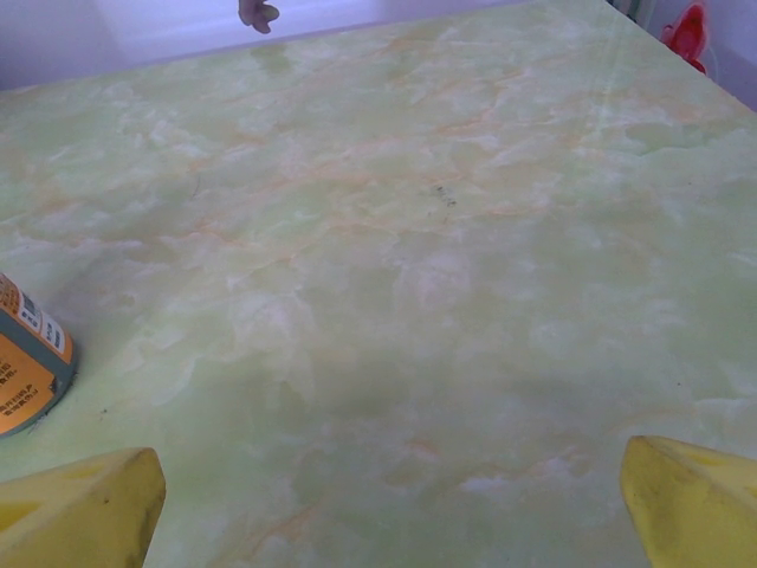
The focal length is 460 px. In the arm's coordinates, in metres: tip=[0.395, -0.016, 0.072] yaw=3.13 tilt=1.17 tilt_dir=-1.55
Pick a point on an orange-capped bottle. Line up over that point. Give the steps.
Orange-capped bottle: at (24, 361)
Spot straight below the gripper: (408, 540)
Error right in the image ≈ -0.132 m
Error up in the image ≈ 0.054 m
Image right, in the arm's axes = (cos(yaw), sin(yaw)) = (cos(3.13), sin(3.13)) = (-1.000, 0.012)
Image up, in the arm's axes = (-sin(yaw), cos(yaw)) = (-0.012, -1.000)
Move = error right × image right + error up × image up = -0.132 × (-1.000, 0.012) + 0.054 × (-0.012, -1.000) = (0.131, -0.056) m
Goal = tip + move = (0.395, -0.016) + (0.131, -0.056) = (0.526, -0.072) m
Length of the move = √(0.131² + (-0.056)²) = 0.142 m
Lined up before moving (within 0.02 m)? 0.142 ≥ 0.02, so no
